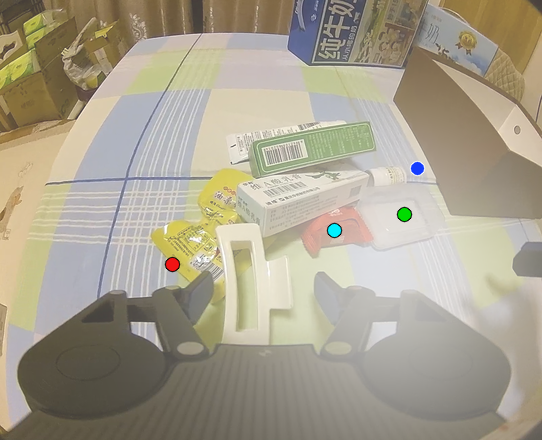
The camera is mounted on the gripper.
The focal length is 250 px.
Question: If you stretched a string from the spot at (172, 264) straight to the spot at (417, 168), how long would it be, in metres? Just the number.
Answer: 0.317

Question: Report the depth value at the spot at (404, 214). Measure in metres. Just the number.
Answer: 0.251

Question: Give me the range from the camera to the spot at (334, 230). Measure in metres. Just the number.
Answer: 0.210

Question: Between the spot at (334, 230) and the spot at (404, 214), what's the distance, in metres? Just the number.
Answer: 0.106

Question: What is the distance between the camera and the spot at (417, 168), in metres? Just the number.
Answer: 0.294

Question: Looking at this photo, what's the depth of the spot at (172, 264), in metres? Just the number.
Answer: 0.188

